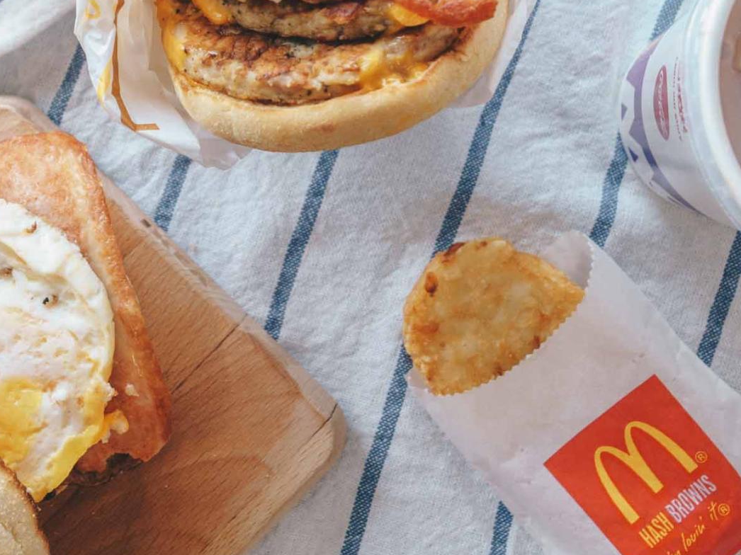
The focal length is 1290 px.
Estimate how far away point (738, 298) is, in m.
0.433
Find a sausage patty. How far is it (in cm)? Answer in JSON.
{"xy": [287, 56], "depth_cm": 34.8}
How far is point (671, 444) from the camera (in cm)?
42.2
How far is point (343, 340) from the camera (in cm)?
43.5
